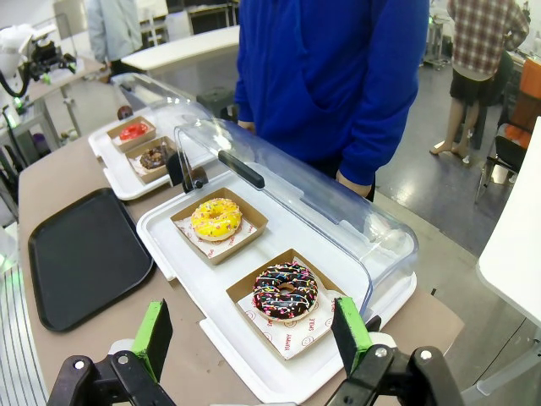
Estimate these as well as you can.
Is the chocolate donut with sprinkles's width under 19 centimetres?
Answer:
Yep
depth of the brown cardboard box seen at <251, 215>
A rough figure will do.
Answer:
It's 56 centimetres away.
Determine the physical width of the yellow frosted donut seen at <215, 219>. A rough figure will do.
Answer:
Just about 9 centimetres.
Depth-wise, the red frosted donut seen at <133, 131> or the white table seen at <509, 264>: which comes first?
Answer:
Looks like the white table.
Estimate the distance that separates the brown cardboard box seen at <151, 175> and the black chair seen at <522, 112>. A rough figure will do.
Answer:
It's about 231 centimetres.
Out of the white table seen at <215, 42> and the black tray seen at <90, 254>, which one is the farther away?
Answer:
The white table is the more distant one.
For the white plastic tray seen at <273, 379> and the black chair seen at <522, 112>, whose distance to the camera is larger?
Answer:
The black chair, by depth.
